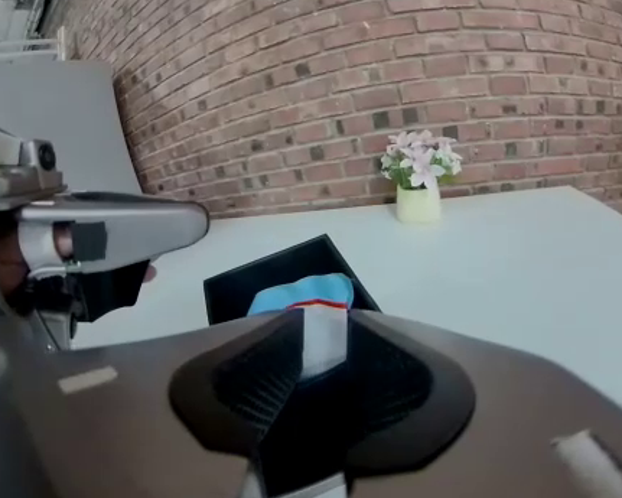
As for the spot at pixel (248,163) and the box at pixel (238,290), the farther away is the spot at pixel (248,163).
The z-distance from the camera to the spot at pixel (198,129) is 63 centimeters.
Relative to the camera, the spot at pixel (332,298) sits at a depth of 15 centimeters.
